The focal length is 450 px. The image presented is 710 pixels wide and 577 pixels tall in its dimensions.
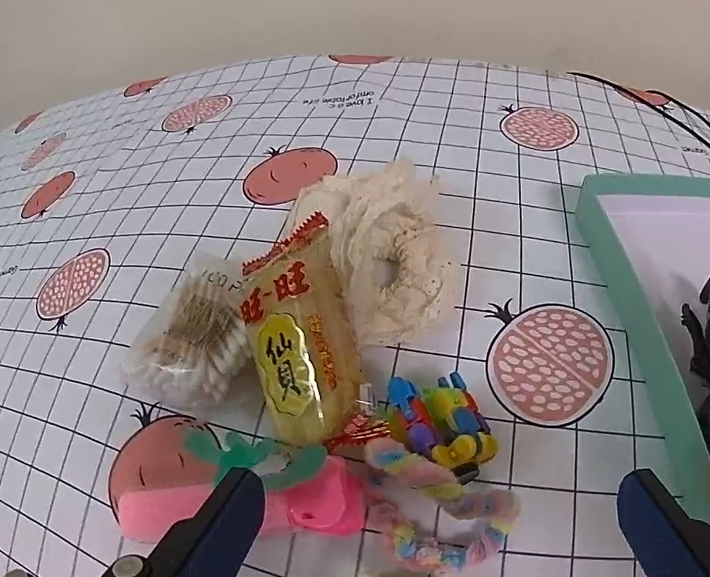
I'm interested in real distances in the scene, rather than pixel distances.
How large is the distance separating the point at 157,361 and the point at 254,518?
0.121 meters

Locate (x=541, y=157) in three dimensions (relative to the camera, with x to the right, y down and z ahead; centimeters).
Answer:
(13.0, -9.8, 29.7)

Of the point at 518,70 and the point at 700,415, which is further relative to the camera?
the point at 518,70

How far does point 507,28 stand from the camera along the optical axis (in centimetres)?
41.0

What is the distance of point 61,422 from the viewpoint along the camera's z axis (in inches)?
8.56

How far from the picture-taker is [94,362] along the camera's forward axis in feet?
0.787

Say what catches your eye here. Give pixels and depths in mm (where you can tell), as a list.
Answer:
- cream lace scrunchie (393,262)
- multicoloured block toy (441,424): 155 mm
- pomegranate-print tablecloth (74,196): 365 mm
- yellow rice-cracker packet (299,358): 172 mm

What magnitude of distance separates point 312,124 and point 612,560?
0.361m

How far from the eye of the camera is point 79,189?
0.371 meters

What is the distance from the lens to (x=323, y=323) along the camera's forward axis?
0.577 feet

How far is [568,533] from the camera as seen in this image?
0.148 metres

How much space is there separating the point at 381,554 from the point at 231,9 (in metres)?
0.572

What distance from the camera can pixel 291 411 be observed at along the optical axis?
0.564 feet

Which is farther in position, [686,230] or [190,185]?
[190,185]

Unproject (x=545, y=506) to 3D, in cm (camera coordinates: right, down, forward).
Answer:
(7.6, 8.9, 15.7)

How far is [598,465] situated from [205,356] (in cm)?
18.2

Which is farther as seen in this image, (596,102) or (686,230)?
(596,102)

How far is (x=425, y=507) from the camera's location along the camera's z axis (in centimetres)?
16.6
